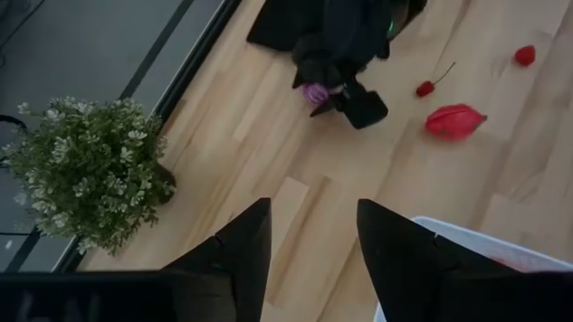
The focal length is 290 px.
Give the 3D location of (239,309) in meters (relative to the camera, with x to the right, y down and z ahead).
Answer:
(-0.010, 0.033, 0.064)

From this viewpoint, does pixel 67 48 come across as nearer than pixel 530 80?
No

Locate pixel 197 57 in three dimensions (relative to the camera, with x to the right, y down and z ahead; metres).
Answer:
(-0.165, -0.193, 0.547)

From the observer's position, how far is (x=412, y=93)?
1.515 ft

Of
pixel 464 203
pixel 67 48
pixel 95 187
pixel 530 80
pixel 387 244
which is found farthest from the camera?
pixel 67 48

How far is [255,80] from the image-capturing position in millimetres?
525

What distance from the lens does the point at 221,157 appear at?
0.494 meters

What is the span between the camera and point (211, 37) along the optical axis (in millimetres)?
557

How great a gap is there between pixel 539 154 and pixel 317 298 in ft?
1.204

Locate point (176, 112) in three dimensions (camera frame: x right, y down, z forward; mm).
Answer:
(-203, -89, 540)

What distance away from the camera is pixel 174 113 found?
0.540 m

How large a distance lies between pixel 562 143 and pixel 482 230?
16.7 centimetres

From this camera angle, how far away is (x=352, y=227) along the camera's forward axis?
1.382 feet

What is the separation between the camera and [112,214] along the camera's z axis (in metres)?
0.344

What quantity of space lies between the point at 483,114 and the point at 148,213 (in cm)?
49.4

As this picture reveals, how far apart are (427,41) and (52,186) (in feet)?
1.829

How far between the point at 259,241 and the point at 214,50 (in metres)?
0.553

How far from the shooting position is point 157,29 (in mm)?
1774

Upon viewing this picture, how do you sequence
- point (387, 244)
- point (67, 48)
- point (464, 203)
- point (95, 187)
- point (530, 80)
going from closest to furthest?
1. point (387, 244)
2. point (95, 187)
3. point (464, 203)
4. point (530, 80)
5. point (67, 48)

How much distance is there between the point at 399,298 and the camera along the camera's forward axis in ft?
0.246

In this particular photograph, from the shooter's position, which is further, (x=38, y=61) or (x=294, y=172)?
(x=38, y=61)

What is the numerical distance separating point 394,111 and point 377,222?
1.342ft

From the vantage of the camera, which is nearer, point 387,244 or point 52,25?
point 387,244
